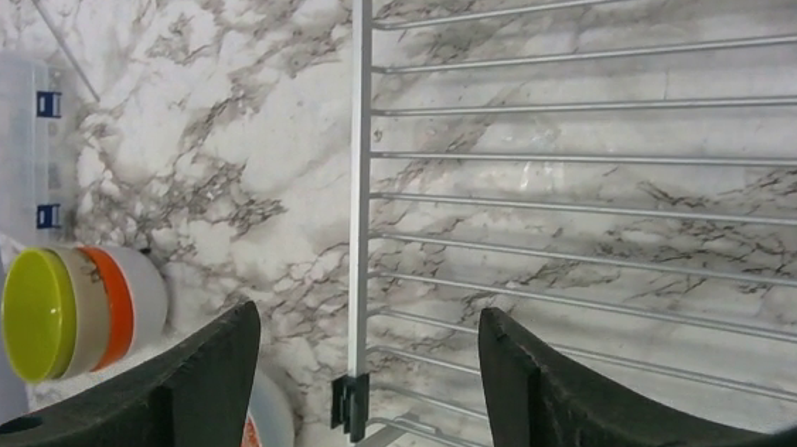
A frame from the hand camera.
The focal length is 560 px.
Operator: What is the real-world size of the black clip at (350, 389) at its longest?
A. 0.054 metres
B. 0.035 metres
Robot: B
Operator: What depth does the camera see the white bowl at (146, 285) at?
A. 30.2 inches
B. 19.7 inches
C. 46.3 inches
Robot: B
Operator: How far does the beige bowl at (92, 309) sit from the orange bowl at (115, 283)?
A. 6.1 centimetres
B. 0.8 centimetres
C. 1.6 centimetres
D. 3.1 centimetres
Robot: D
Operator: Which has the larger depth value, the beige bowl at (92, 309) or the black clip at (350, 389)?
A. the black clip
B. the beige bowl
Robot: B
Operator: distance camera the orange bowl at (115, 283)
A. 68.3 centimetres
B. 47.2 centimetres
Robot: B
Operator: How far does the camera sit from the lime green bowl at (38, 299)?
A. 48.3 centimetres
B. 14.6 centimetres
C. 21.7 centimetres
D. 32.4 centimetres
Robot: A
